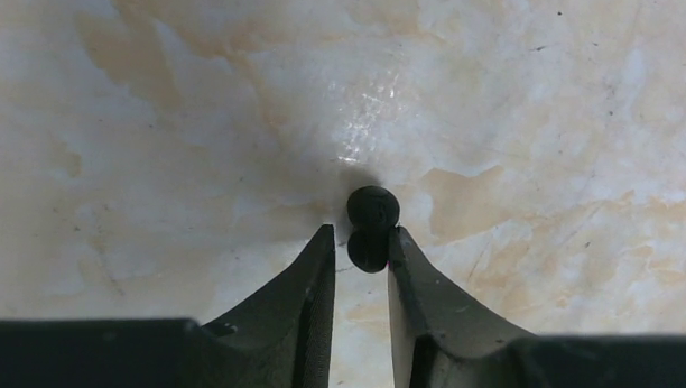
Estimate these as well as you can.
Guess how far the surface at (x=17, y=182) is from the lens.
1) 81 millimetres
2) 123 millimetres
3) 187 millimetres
2) 123 millimetres
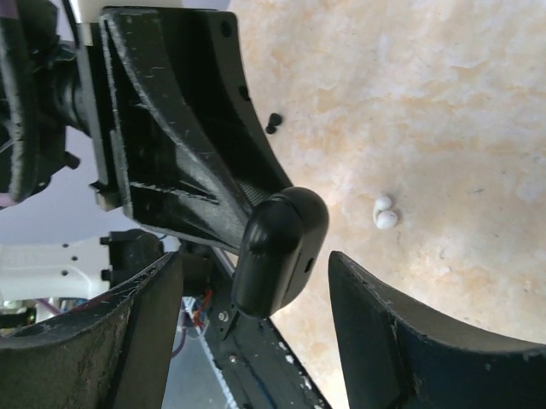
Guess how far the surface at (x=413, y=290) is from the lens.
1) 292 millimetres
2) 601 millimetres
1) 292 millimetres
